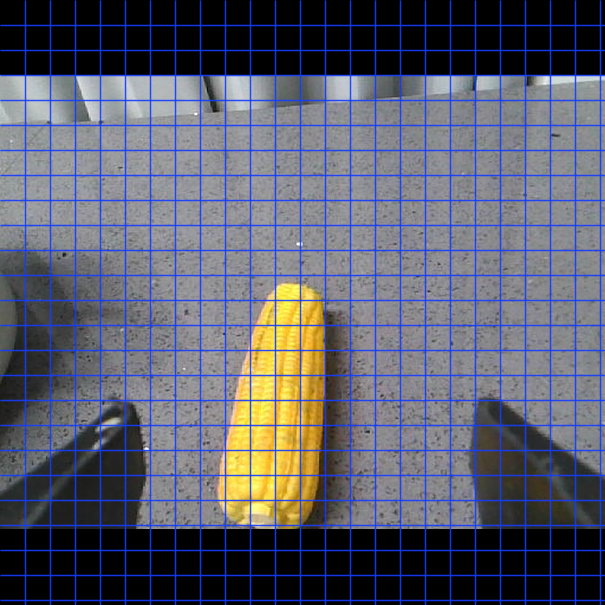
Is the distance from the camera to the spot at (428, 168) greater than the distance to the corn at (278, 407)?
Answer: yes
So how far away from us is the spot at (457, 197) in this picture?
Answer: The estimated depth of the spot at (457, 197) from the camera is 49cm.
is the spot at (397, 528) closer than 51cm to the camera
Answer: yes
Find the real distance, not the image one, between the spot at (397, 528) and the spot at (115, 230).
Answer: The spot at (115, 230) lies at a distance from the spot at (397, 528) of about 36cm.
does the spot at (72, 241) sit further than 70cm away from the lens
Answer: no
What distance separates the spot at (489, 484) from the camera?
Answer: Along the camera's viewing axis, the spot at (489, 484) is 11cm out.
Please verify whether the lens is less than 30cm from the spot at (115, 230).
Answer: no
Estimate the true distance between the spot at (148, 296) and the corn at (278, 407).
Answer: The real-world distance between the spot at (148, 296) and the corn at (278, 407) is approximately 19cm.
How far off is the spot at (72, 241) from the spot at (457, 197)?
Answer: Between the spot at (457, 197) and the spot at (72, 241), the distance is 34cm.
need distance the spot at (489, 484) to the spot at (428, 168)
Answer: The Euclidean distance from the spot at (489, 484) to the spot at (428, 168) measures 46cm.
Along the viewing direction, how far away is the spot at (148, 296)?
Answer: From where the picture was taken, the spot at (148, 296) is about 45cm away.
